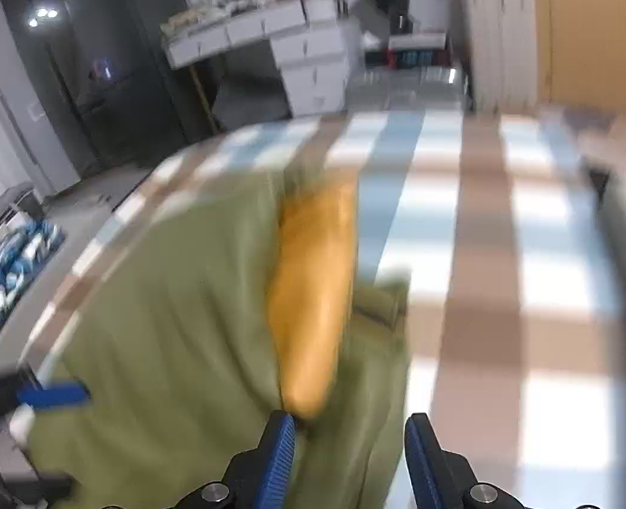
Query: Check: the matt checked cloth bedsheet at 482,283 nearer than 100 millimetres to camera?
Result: No
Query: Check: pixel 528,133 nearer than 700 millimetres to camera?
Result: Yes
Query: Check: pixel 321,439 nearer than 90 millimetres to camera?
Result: No
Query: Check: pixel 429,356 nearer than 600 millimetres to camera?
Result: Yes
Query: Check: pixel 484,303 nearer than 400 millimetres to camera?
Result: Yes
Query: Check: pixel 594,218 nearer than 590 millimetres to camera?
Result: Yes
